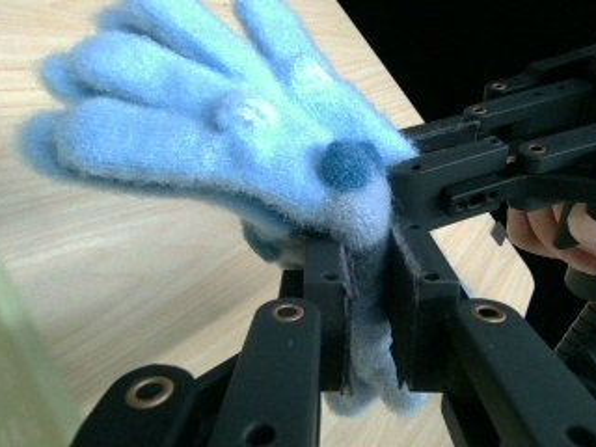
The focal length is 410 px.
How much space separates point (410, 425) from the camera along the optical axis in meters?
0.271

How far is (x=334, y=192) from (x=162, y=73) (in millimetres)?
44

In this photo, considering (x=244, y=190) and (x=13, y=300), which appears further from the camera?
(x=13, y=300)

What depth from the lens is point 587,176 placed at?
109 mm

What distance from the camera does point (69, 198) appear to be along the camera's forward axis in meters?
0.214

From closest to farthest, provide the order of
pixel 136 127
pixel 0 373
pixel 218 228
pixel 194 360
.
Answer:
pixel 136 127
pixel 0 373
pixel 194 360
pixel 218 228

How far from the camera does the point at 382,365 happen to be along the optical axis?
0.092 m

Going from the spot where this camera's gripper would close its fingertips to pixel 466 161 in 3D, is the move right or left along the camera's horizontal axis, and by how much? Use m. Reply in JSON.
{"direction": "right", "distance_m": 0.030}

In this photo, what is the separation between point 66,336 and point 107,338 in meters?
0.016

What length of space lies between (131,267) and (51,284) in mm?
36

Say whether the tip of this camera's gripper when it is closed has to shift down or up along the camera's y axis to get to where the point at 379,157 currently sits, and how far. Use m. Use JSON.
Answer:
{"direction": "up", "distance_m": 0.025}

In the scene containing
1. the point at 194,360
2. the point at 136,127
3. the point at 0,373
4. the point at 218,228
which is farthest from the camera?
the point at 218,228

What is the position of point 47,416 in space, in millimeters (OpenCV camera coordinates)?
(-99, 76, 167)

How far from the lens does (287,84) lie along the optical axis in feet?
0.321

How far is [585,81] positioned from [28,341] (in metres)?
0.244

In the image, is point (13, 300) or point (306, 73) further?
point (13, 300)

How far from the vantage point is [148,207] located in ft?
0.778

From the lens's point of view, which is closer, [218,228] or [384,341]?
[384,341]

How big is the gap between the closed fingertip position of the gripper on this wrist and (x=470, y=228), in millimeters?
410

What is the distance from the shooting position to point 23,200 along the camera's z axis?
0.660ft

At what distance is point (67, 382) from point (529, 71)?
23.1 cm

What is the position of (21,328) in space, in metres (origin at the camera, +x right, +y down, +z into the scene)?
(-0.115, 0.044, 0.176)

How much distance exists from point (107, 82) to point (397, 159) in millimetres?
71

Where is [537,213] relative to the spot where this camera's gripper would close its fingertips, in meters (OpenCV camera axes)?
(0.086, -0.012, 0.055)

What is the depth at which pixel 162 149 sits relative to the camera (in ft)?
0.269

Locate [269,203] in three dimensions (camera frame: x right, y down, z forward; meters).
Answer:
(-0.006, -0.004, 0.090)

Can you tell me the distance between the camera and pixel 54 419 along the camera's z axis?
16.8 cm
